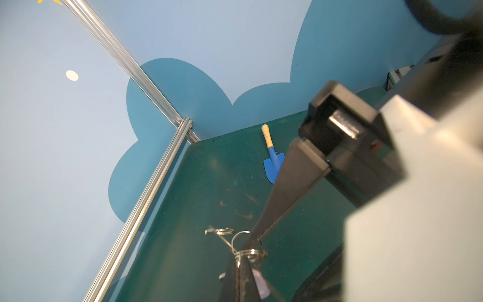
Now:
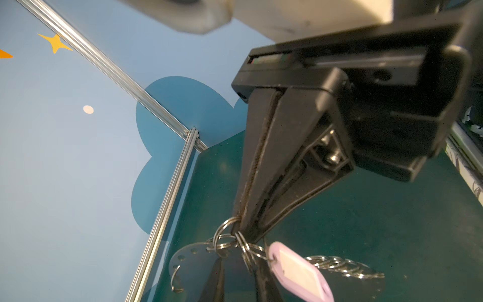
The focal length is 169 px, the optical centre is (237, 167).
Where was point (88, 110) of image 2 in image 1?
[72, 76]
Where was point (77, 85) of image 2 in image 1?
[61, 46]
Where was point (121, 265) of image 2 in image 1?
[87, 254]
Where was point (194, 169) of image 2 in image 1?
[181, 161]
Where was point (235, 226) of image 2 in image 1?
moved
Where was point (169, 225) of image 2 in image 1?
[148, 216]
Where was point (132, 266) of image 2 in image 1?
[101, 256]
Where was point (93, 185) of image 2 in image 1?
[67, 162]
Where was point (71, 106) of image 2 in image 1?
[51, 68]
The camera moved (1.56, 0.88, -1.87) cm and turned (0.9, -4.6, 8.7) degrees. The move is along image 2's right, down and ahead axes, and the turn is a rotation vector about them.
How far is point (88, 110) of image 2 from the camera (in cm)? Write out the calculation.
In image 1: (72, 76)
Lens distortion: small
With the camera's turn undone = (72, 76) rotated by (-0.9, 4.6, -8.7) degrees = (87, 109)
Shift in x = 87 − 88 = -1 px, too small to triangulate
Depth ≈ 49.0 cm
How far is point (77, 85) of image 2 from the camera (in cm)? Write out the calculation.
In image 1: (61, 46)
Lens distortion: small, but non-square pixels can throw off triangulation
Depth ≈ 48.0 cm
